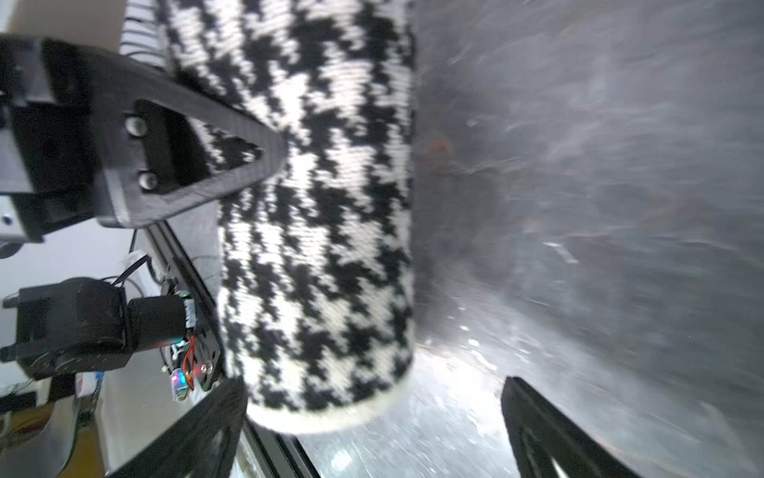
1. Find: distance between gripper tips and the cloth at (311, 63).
Around 114 mm
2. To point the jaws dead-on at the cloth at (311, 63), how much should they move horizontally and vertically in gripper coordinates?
25 mm to the left / 98 mm up
